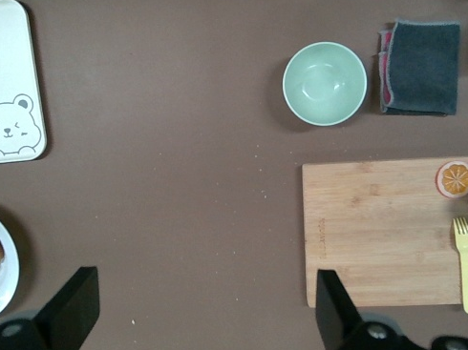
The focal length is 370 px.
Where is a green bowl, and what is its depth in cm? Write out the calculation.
Location: (325, 75)
Opposite edges: (283, 83), (366, 83)
Apparent size = 366 − 283 = 83 px
Actual size ≈ 11.9 cm
Distance = focal length × actual size / apparent size = 370 × 11.9 / 83 = 53.0 cm
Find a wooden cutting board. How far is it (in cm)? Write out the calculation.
Location: (378, 217)
Opposite edges: (410, 159), (415, 304)
Apparent size = √((415 − 410)² + (304 − 159)²) = 145 px
Actual size ≈ 23.7 cm
Distance = focal length × actual size / apparent size = 370 × 23.7 / 145 = 60.5 cm
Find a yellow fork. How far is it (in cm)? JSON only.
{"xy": [463, 236], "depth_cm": 56.8}
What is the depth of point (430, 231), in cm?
58.1
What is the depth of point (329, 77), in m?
0.568
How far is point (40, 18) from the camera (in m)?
0.609
